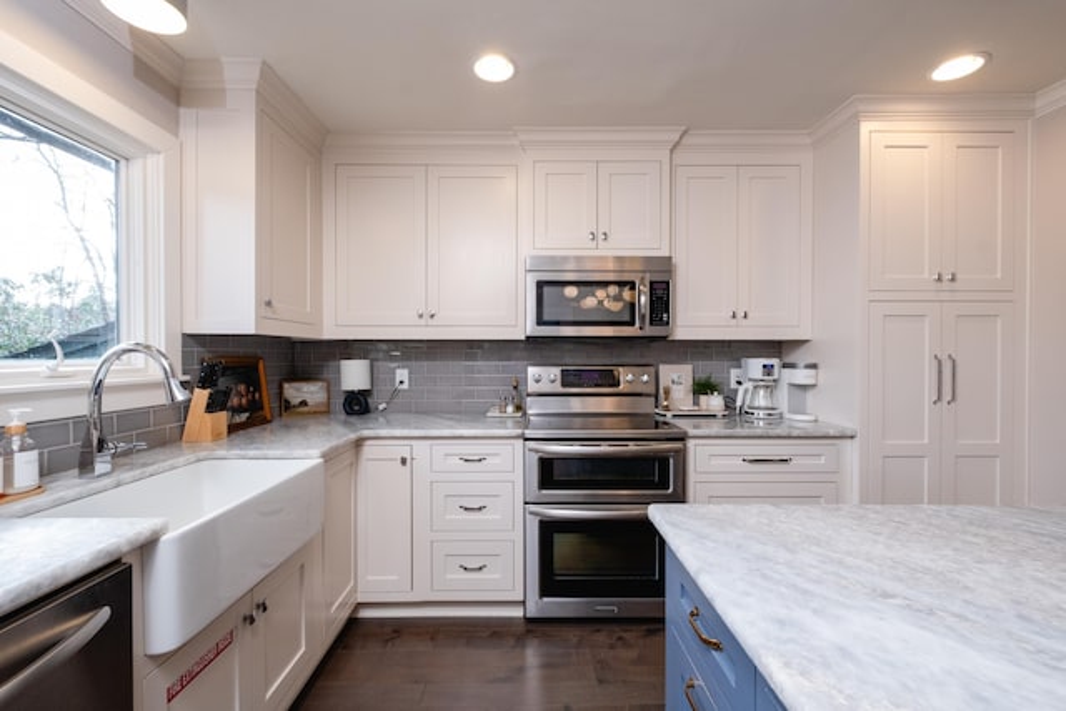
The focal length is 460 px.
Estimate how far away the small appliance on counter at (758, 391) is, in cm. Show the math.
Opposite edges: (758, 357), (758, 418)
True size ≈ 33.7 cm
Size in the image = 418 - 357 = 61 px
Distance = focal length · true size / size in the image = 460 · 33.7 / 61 = 254.1 cm
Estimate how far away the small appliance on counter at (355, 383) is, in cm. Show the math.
Opposite edges: (355, 358), (355, 415)
True size ≈ 32.8 cm
Size in the image = 415 - 358 = 57 px
Distance = focal length · true size / size in the image = 460 · 32.8 / 57 = 264.7 cm
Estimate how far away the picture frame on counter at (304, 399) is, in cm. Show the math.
Opposite edges: (280, 398), (329, 398)
True size ≈ 28.8 cm
Size in the image = 329 - 280 = 49 px
Distance = focal length · true size / size in the image = 460 · 28.8 / 49 = 270.4 cm
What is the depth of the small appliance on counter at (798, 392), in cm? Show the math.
Opposite edges: (800, 364), (800, 421)
True size ≈ 32.1 cm
Size in the image = 421 - 364 = 57 px
Distance = focal length · true size / size in the image = 460 · 32.1 / 57 = 259.1 cm
